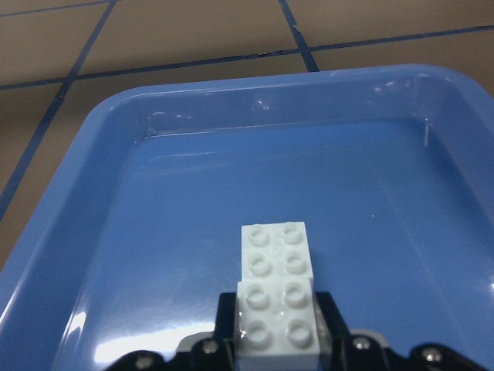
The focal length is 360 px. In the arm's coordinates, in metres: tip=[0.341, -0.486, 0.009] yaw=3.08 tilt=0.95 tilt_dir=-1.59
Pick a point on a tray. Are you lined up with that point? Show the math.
Tray: pixel (376, 156)
Going straight down, the gripper lands at: (274, 314)
Gap right in the image ≈ 0.074 m
Gap up in the image ≈ 0.109 m
Image right, in the arm's axes = (cos(yaw), sin(yaw)) = (cos(3.08), sin(3.08)) = (-0.998, 0.062)
Image up, in the arm's axes = (-sin(yaw), cos(yaw)) = (-0.062, -0.998)
Move = gap right * image right + gap up * image up = 0.074 * (-0.998, 0.062) + 0.109 * (-0.062, -0.998) = (-0.081, -0.104) m
Target = tip + move = (0.341, -0.486) + (-0.081, -0.104) = (0.260, -0.590) m
Distance to move = sqrt((-0.081)^2 + (-0.104)^2) = 0.132 m
Lined up (within 0.02 m)? 0.132 >= 0.02, so no
